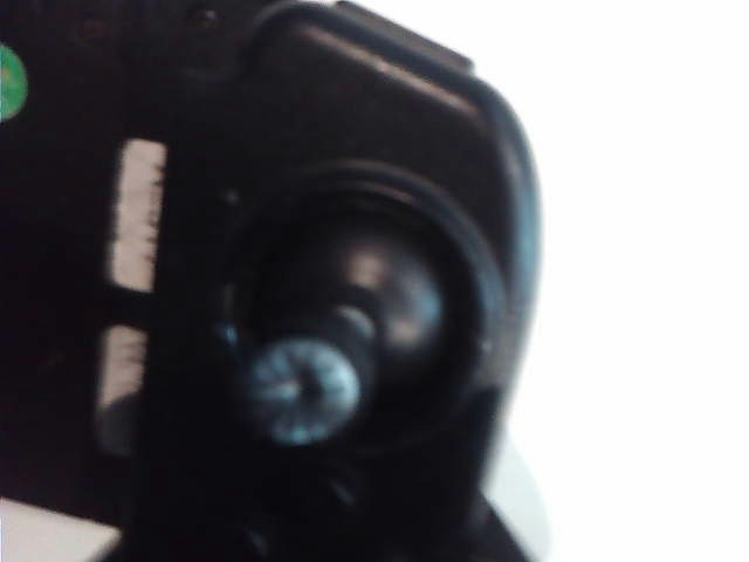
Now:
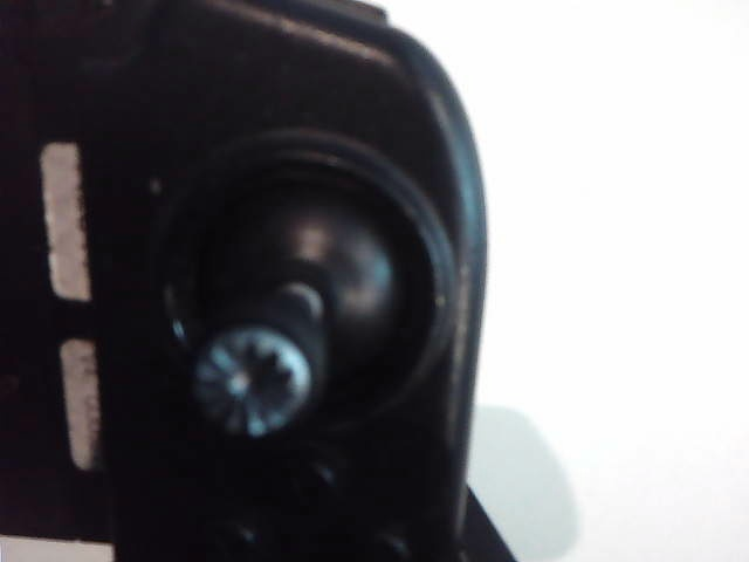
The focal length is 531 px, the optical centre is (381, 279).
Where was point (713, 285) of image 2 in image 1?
out of view
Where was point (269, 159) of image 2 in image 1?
moved
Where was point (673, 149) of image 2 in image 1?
out of view
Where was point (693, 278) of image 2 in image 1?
out of view
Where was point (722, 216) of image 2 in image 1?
out of view
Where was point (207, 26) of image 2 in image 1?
moved
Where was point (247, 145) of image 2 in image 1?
moved
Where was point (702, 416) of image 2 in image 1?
out of view
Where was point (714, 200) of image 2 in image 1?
out of view
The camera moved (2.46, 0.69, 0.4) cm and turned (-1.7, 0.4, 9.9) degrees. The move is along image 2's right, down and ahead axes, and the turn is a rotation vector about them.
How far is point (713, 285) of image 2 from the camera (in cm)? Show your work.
Same point in image 1: out of view, so can't triangulate
Depth ≈ 10.2 cm
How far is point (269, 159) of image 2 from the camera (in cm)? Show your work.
Same point in image 1: it moved, so can't triangulate
Depth ≈ 6.7 cm
